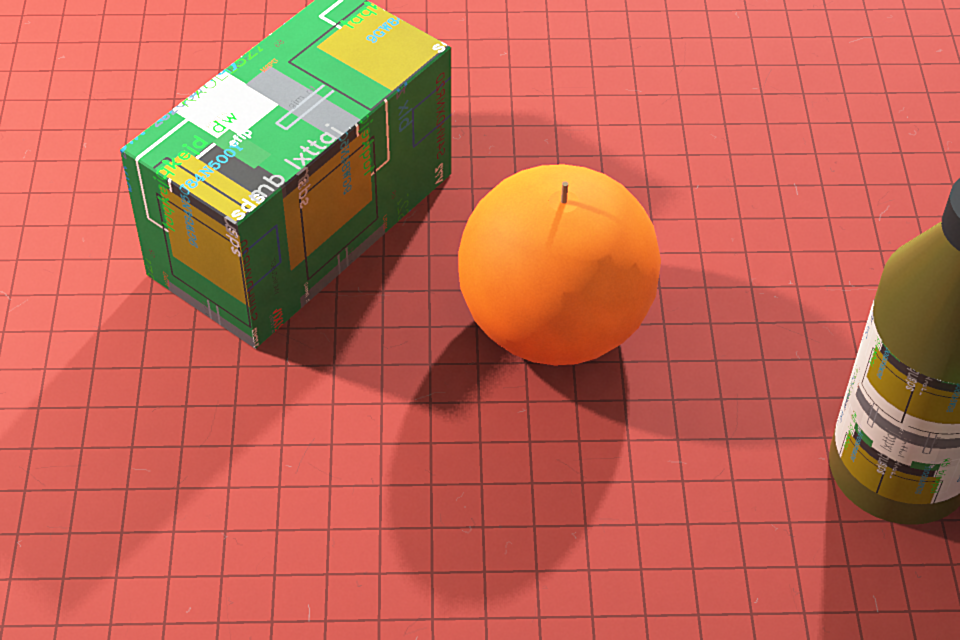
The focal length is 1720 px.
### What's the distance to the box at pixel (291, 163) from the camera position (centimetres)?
68.5 cm.

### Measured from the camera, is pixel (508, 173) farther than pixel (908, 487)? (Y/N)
Y.

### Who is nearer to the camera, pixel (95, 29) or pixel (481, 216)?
Pixel (481, 216).

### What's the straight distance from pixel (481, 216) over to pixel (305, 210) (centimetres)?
7.2 cm.

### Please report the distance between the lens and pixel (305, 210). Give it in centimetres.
70.1 cm.

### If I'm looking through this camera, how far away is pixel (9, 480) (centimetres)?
68.4 cm.

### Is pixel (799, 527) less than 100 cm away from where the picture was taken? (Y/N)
Y.

